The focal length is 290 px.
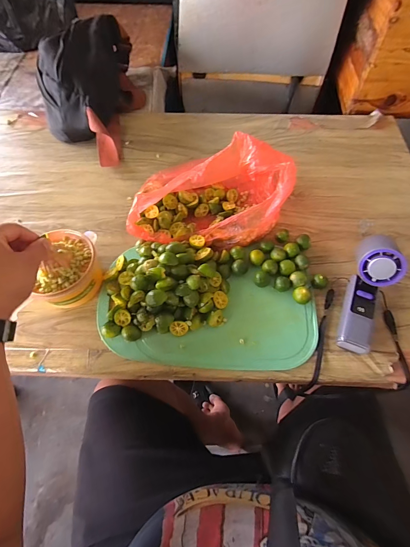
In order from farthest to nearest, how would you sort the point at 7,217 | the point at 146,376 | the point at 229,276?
1. the point at 7,217
2. the point at 229,276
3. the point at 146,376

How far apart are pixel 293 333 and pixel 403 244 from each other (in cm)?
26.8

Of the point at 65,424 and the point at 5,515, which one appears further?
the point at 65,424

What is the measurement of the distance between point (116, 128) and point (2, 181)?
0.257 meters

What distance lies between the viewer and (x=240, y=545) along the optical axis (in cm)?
28.8

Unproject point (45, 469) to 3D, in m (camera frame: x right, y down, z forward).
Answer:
(-0.536, 0.660, 0.991)

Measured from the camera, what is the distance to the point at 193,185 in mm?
550

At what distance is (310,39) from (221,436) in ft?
3.402

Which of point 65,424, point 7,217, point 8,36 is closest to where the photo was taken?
point 7,217

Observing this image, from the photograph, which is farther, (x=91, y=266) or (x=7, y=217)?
(x=7, y=217)

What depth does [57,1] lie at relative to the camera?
784 millimetres

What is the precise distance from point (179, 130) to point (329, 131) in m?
0.337

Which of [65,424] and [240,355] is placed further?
[65,424]

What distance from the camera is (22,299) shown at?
33.2cm

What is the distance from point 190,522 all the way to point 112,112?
29.70 inches

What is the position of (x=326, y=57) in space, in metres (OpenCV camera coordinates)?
(0.307, -0.547, 0.746)

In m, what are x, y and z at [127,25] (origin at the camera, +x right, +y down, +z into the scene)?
(-0.247, -0.791, 0.937)

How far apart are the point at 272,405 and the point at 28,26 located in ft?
4.508

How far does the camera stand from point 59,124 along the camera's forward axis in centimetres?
59.4

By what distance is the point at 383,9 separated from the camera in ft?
1.884

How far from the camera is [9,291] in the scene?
31.4cm

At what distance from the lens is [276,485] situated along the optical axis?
1.022ft

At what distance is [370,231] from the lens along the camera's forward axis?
518 mm
